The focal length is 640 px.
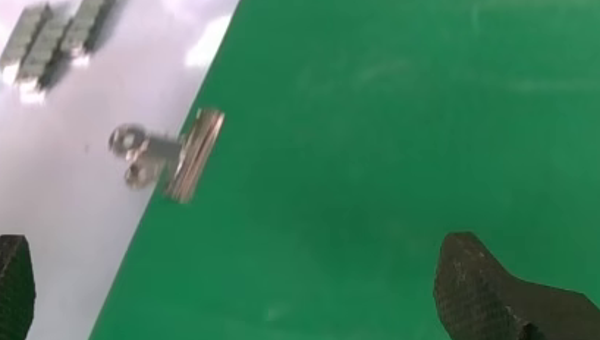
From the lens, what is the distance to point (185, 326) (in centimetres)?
32.5

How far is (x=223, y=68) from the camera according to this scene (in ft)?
1.515

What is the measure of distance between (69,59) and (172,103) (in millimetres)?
160

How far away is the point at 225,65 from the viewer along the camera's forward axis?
1.525ft

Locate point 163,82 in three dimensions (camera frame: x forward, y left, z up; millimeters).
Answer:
(658, 143, 91)

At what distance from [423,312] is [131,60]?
479 mm

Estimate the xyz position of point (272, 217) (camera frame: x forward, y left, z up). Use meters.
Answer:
(0.370, 0.017, -0.028)

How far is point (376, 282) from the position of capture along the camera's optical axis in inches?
13.30

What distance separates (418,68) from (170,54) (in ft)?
1.082

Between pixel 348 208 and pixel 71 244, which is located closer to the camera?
pixel 348 208

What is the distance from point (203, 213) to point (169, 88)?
306mm

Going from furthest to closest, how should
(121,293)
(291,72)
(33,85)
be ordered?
(33,85)
(291,72)
(121,293)

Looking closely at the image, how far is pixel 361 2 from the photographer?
0.500 metres

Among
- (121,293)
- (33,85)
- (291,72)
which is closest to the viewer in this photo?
(121,293)

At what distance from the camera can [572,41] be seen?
0.450m

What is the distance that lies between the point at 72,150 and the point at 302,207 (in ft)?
1.049

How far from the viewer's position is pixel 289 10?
50.1cm

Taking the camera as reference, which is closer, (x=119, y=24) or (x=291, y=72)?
(x=291, y=72)

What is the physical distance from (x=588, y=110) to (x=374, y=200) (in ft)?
0.457

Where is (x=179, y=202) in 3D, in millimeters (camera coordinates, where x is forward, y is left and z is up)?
(380, 73, -20)

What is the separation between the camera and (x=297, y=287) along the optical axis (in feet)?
1.107

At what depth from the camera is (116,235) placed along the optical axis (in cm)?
52.1

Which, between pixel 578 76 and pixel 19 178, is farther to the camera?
pixel 19 178
